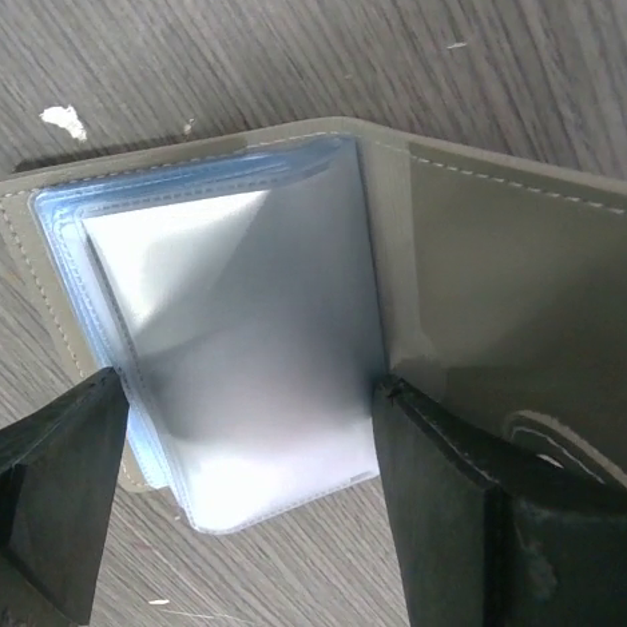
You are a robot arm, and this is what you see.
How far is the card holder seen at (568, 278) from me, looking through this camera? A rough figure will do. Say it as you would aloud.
Eight centimetres.

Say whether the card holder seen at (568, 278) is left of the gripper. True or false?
False.

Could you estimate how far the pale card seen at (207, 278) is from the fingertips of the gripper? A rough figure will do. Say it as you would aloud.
Four centimetres.

